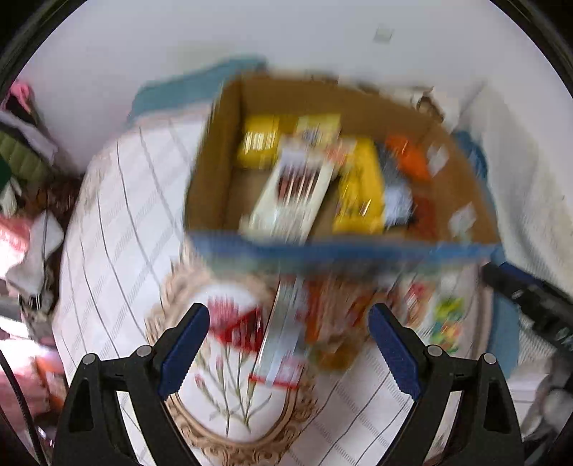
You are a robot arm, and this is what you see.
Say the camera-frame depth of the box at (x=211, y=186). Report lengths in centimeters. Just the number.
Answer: 19.9
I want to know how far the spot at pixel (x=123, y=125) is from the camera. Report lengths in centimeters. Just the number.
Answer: 93.4
